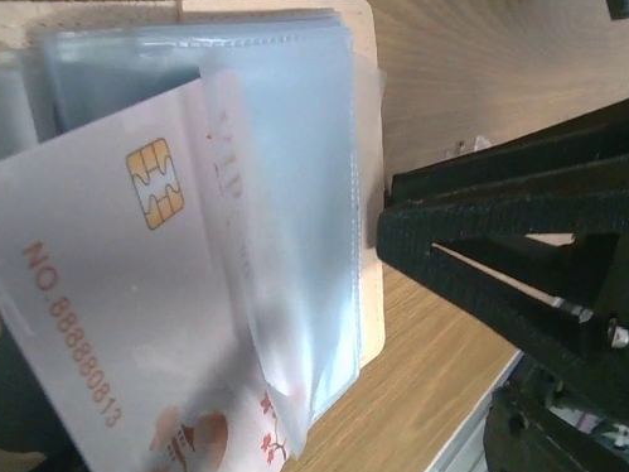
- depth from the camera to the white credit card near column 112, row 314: 2.6 inches
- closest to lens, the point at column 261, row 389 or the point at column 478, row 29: the point at column 261, row 389
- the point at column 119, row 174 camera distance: 2.5 inches
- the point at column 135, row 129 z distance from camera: 2.6 inches
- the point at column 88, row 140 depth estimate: 2.4 inches
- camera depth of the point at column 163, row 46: 3.0 inches
